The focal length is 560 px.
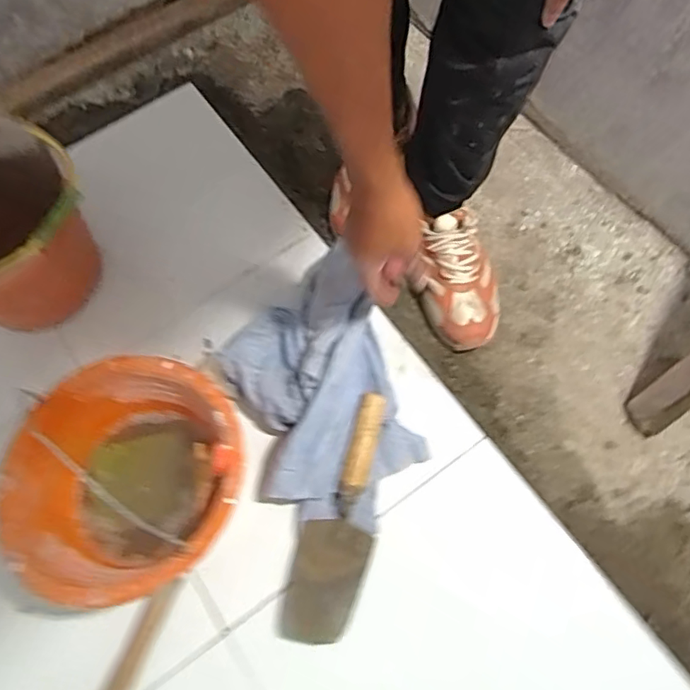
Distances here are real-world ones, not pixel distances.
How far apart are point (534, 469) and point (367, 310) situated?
319 mm

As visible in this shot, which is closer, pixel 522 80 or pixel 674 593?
pixel 522 80

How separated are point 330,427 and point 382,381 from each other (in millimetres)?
101

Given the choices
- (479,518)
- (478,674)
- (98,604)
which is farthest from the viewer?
(479,518)

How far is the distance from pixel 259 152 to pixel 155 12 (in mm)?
470

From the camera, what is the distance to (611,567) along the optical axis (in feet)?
2.26

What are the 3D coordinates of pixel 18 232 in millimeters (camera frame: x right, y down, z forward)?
(-479, -165, 817)

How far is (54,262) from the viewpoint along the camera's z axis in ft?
2.44

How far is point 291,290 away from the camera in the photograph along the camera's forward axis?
0.83m

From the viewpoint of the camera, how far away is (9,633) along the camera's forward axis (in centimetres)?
78.1

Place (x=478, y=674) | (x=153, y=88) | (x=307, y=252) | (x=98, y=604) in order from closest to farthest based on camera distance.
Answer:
(x=98, y=604)
(x=478, y=674)
(x=307, y=252)
(x=153, y=88)

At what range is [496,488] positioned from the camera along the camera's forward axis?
75.6 centimetres

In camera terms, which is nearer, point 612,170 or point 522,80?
point 522,80

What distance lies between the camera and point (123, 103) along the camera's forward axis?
1.09m

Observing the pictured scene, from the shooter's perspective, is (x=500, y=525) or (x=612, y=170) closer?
(x=500, y=525)

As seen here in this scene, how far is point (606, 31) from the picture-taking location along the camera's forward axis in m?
0.75

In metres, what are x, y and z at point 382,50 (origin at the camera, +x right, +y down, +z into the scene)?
(0.027, -0.217, 0.412)

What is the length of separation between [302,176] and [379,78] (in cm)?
58.3

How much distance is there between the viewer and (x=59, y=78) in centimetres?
110.0

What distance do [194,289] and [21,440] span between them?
345 mm

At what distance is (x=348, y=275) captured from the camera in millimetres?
686

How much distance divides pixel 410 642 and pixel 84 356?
0.61 meters

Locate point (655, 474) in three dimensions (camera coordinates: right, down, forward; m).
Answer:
(0.414, 0.172, 0.743)
